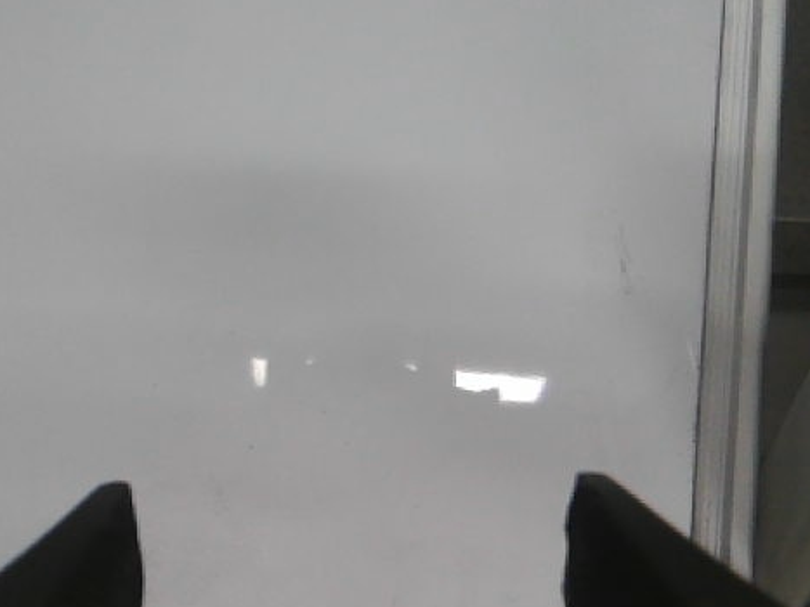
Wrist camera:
[INFO] jaw tips to the whiteboard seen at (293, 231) forward along the approach axis: 0.177m.
[INFO] the whiteboard left/right from fingers: Left: 0.020m.
